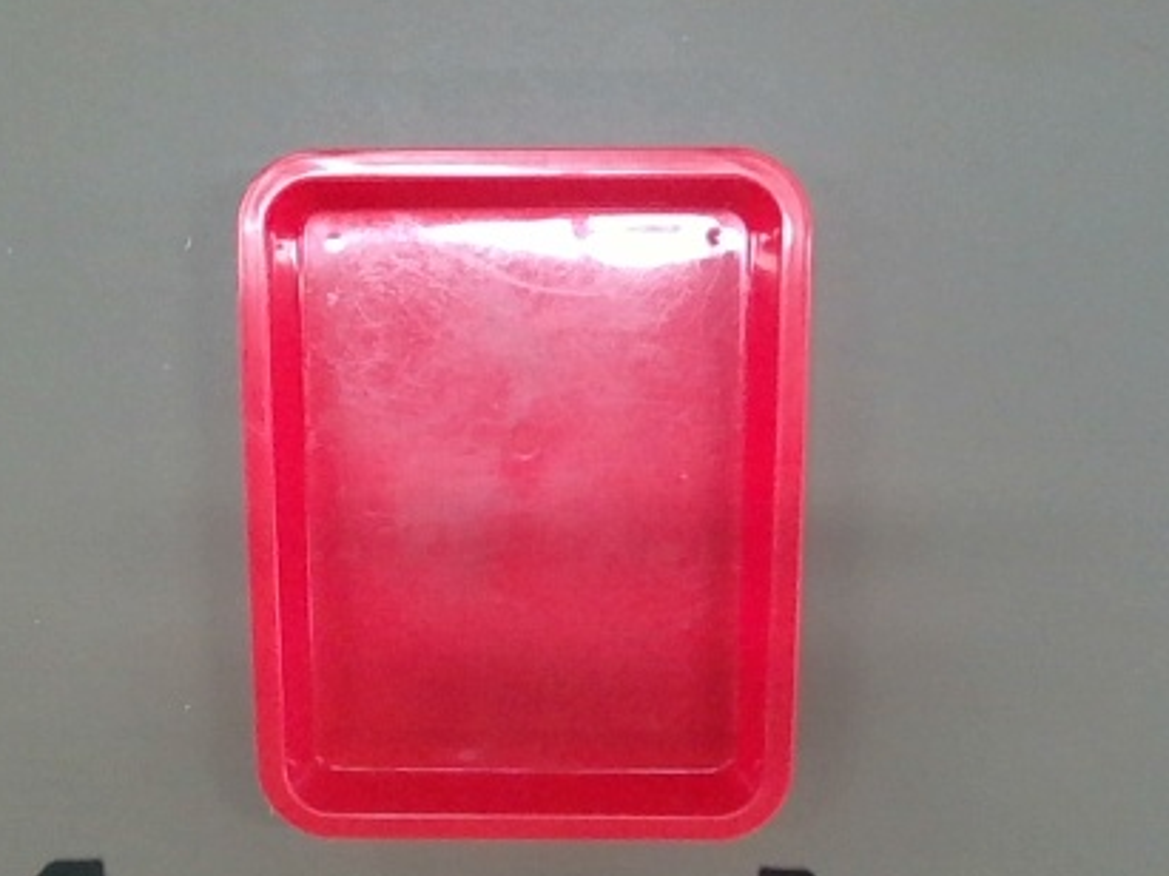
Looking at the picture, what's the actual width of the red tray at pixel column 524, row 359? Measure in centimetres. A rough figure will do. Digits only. 26
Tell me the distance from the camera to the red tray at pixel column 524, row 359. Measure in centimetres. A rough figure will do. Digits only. 54
